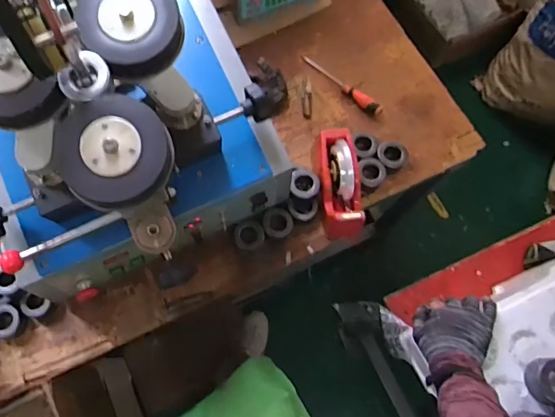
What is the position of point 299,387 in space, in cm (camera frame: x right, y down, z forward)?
(6.5, 56.6, 146.5)

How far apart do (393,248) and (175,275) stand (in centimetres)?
103.6

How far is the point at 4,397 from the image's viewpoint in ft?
2.57

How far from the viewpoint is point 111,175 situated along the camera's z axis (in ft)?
1.67

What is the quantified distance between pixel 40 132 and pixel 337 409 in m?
1.18

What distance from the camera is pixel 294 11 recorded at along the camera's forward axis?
1.07m

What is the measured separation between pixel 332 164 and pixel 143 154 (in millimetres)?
453

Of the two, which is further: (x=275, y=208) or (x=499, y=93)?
(x=499, y=93)

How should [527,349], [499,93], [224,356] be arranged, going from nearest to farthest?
[527,349], [224,356], [499,93]

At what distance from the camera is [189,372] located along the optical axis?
1.35 m

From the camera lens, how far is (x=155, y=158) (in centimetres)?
52.4

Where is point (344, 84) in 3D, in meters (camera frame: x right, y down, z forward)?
(0.142, -0.268, 1.005)

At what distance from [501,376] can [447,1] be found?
137.4 cm

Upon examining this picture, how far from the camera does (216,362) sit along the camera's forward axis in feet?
4.43

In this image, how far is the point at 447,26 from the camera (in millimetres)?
1646

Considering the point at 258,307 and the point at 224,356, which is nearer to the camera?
the point at 224,356

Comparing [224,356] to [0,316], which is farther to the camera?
[224,356]

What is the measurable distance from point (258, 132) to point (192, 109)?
0.438 ft

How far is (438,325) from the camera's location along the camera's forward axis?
689 millimetres

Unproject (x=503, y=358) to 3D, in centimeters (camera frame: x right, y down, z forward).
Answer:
(32.1, 21.5, 70.0)

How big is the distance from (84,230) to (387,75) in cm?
73.3

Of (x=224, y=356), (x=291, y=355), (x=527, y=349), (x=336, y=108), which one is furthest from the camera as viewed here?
(x=291, y=355)

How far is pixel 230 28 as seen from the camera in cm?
105.9
